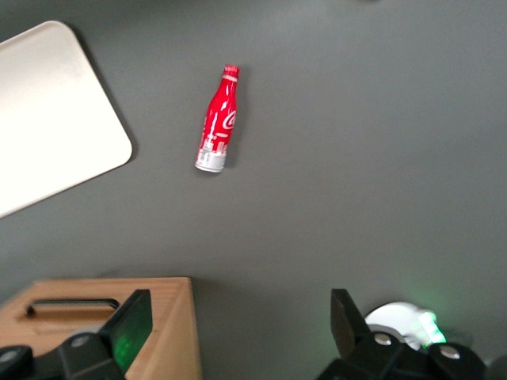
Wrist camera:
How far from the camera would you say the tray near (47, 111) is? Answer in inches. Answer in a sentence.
From the viewpoint of this photo, the tray near (47, 111) is 22.1 inches away.
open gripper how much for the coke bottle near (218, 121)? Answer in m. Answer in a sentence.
The span of the coke bottle near (218, 121) from edge to edge is 0.050 metres.
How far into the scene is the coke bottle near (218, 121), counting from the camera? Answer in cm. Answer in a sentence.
Relative to the camera, the coke bottle near (218, 121) sits at a depth of 52.1 centimetres.
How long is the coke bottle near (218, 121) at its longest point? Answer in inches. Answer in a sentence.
Lengthwise, the coke bottle near (218, 121) comes in at around 7.4 inches.
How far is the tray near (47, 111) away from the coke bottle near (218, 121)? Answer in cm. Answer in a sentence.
Between the tray near (47, 111) and the coke bottle near (218, 121), the distance is 32.5 centimetres.
